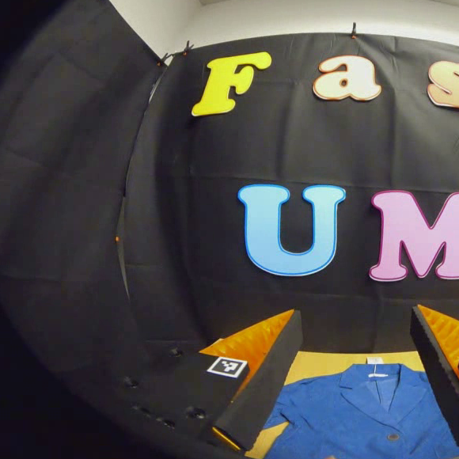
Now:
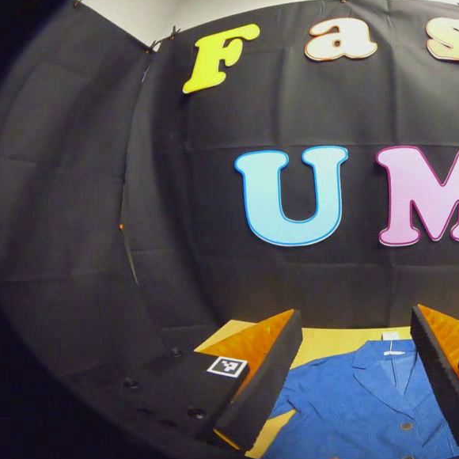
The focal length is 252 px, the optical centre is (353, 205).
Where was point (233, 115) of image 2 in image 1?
[240, 145]
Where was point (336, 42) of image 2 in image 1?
[343, 81]
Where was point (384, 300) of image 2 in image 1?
[369, 329]
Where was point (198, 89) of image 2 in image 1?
[207, 113]
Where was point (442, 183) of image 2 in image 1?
[431, 226]
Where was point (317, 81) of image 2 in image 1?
[322, 119]
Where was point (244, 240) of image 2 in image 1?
[240, 267]
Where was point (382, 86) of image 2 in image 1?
[383, 129]
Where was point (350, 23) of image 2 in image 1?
[358, 62]
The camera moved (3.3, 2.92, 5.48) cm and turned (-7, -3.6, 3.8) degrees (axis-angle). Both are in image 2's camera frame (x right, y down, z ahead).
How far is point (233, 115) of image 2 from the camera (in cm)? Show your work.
Match in image 1: (240, 145)
Lens distortion: too large to triangulate
Depth ~ 66.6 cm
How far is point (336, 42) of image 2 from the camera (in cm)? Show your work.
Match in image 1: (343, 81)
Lens distortion: too large to triangulate
Depth ~ 63.0 cm
